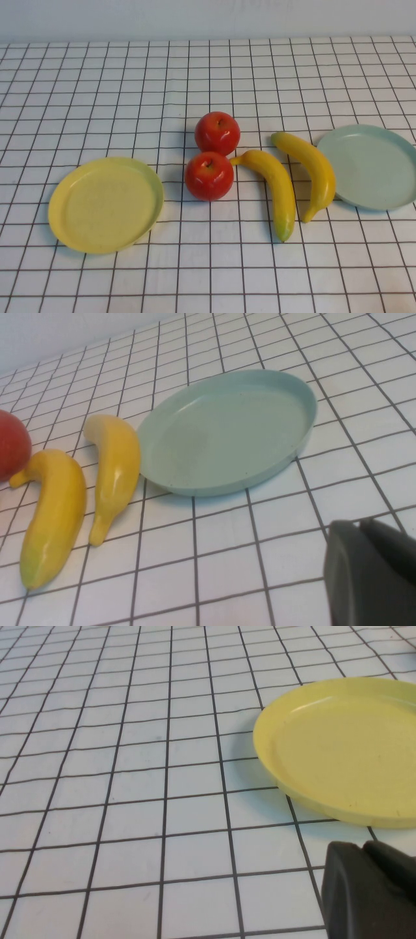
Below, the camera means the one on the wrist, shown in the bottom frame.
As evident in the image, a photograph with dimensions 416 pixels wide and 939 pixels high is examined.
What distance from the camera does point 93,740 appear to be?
395 mm

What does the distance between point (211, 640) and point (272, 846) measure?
360 millimetres

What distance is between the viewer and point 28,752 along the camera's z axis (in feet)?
1.286

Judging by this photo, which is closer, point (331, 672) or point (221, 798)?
point (221, 798)

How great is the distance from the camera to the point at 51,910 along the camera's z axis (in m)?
0.258

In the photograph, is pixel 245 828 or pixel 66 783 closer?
pixel 245 828

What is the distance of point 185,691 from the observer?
44.7 cm

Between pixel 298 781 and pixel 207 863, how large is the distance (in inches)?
4.08

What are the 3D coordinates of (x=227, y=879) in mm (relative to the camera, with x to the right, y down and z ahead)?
(15, 61, 259)

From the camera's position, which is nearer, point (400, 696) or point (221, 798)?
point (221, 798)

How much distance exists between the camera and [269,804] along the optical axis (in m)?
0.304

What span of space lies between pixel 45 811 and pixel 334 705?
282 millimetres

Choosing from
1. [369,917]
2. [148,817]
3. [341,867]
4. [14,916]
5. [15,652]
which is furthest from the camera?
[15,652]

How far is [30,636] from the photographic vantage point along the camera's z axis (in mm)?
625

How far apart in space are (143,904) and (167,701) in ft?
0.819

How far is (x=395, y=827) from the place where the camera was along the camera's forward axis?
260mm

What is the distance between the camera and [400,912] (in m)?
0.078

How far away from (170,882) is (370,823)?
0.139 m

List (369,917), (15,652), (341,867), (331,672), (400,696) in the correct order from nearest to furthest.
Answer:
1. (369,917)
2. (341,867)
3. (400,696)
4. (331,672)
5. (15,652)

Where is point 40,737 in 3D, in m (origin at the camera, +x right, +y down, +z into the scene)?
(-0.171, -0.052, 0.409)

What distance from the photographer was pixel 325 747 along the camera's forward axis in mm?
341

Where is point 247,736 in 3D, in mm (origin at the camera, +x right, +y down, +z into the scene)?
(40, -49, 373)

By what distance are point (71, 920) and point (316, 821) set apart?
180mm
